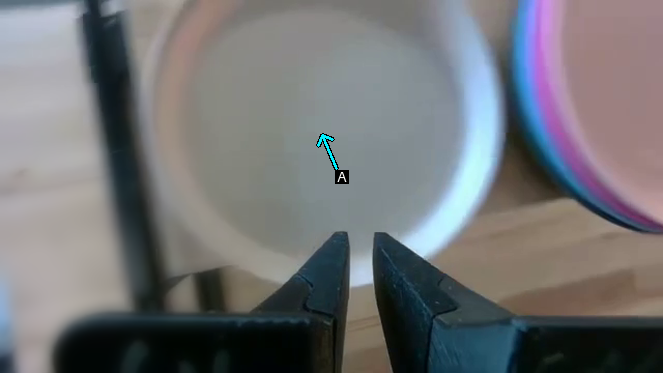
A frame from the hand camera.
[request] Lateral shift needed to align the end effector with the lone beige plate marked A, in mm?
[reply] left: 17 millimeters
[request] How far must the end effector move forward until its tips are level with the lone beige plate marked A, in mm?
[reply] 97 millimeters
